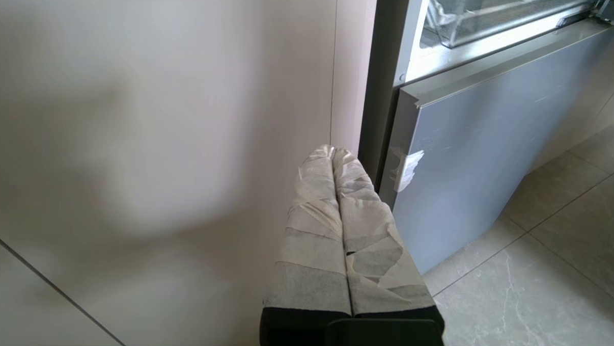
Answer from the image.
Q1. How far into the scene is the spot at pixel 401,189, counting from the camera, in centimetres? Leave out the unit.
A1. 64.0

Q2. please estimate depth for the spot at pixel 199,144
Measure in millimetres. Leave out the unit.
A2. 434

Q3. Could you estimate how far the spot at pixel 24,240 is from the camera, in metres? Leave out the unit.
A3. 0.387

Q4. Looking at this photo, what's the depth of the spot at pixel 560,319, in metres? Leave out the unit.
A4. 1.060

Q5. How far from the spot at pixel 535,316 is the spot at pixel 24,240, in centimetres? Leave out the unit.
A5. 130.5

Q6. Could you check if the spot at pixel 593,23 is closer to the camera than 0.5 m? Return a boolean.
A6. False

